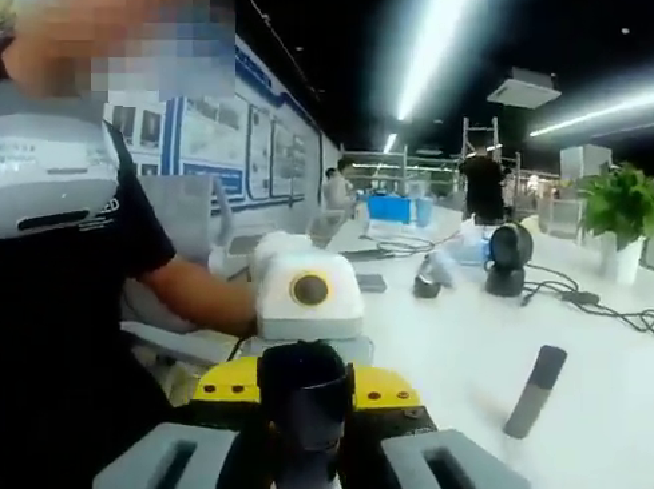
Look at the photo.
> How far off is pixel (411, 152) from whoever took this picture, in metres? Just the number.
5.14
> Pixel (254, 87) and pixel (475, 246): which is further from the camera?
pixel (254, 87)
> Straight-line distance, pixel (297, 140) to pixel (498, 79), in metres? Just the number.
3.31
> Which would the camera see as farther away: pixel (498, 79) or pixel (297, 140)?
pixel (297, 140)
> How far is pixel (238, 96) away from pixel (249, 139), in metres? Just the number.
0.49
> does pixel (238, 96) sit further than 4.3 m away from the lens
(yes/no)
No
> Is pixel (249, 139) less than 6 m from the camera? (yes/no)
Yes
> Compute the norm of the vector from pixel (254, 87) to pixel (475, 246). Give it in metres. Just the number.
2.94
